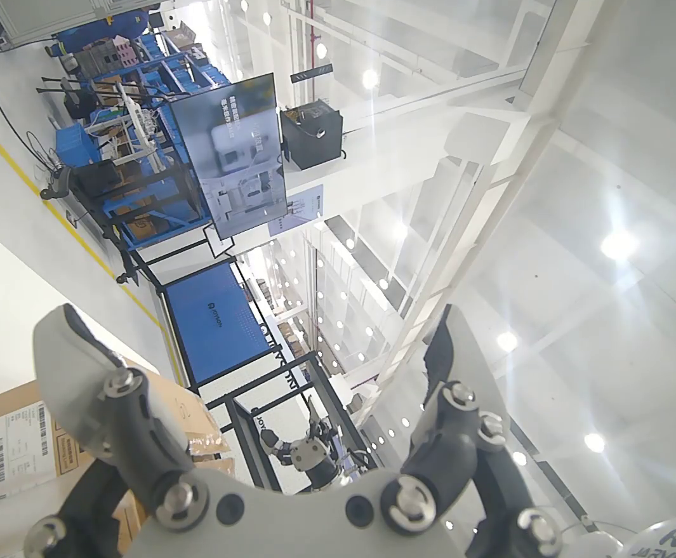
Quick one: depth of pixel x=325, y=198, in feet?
13.9 feet
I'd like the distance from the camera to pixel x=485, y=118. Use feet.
15.0 feet
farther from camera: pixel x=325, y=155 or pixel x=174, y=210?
pixel x=325, y=155
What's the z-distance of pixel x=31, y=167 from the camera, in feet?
5.8 feet
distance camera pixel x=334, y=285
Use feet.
26.9 feet
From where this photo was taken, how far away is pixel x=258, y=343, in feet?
11.1 feet
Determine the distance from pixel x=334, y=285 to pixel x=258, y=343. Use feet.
16.2 feet
